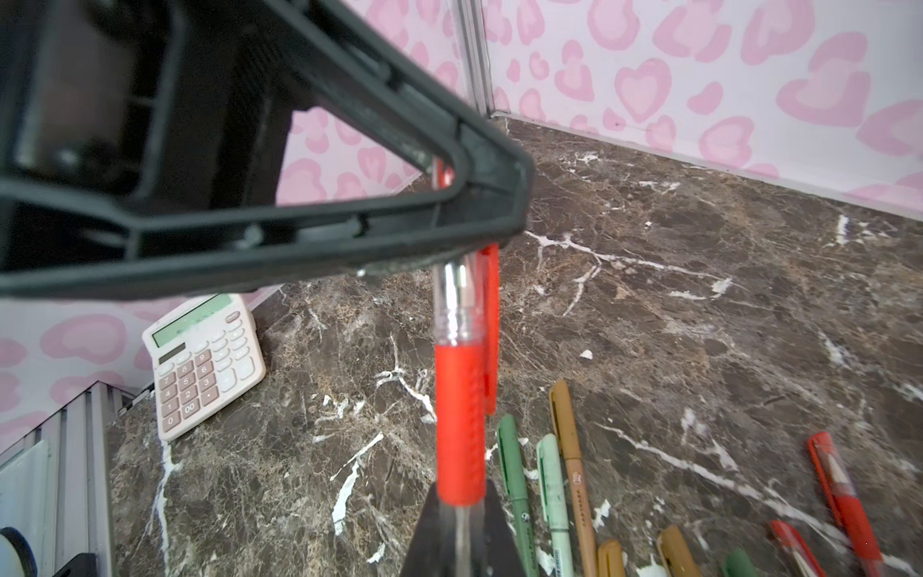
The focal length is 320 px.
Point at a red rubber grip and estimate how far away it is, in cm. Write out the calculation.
Pixel: (463, 491)
Opposite edges: (436, 425), (484, 424)
Size in the image = √((484 − 436)² + (425 − 424)²) = 48 px
True size ≈ 1.0 cm
Distance from the camera = focal length × true size ÷ size in the image = 320 × 1.0 ÷ 48 = 6.7 cm
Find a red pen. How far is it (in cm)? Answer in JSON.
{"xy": [838, 489], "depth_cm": 20.4}
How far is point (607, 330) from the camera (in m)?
0.307
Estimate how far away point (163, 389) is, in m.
0.369
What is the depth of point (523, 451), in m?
0.264
